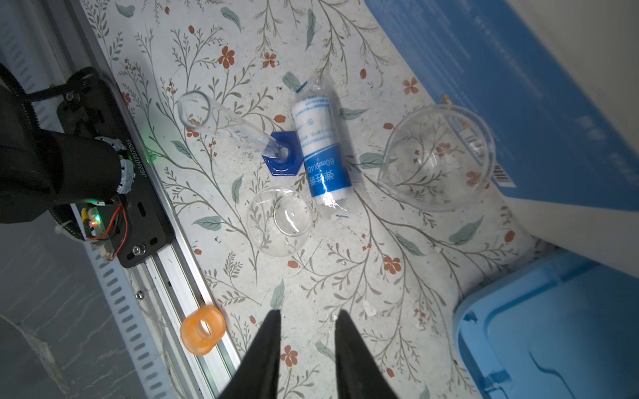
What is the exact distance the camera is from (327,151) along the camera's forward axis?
180 millimetres

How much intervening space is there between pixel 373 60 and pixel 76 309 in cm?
42.6

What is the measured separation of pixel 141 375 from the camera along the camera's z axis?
10.10 inches

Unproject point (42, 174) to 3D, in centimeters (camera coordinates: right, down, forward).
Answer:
(-19.9, -1.4, 16.7)

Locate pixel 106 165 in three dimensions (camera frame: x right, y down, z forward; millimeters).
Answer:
(-198, -27, 221)

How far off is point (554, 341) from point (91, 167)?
415mm

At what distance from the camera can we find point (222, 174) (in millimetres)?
232

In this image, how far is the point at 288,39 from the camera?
21.4 cm

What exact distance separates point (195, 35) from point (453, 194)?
290mm

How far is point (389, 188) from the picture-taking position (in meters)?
0.197

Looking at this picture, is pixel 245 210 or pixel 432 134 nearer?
pixel 432 134

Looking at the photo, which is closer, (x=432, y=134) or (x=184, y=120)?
(x=432, y=134)

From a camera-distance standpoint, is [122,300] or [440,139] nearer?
[440,139]

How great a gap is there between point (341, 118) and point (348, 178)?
0.188ft

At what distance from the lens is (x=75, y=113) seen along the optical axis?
0.251 metres

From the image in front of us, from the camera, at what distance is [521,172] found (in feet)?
0.436

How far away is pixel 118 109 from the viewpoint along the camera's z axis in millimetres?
255
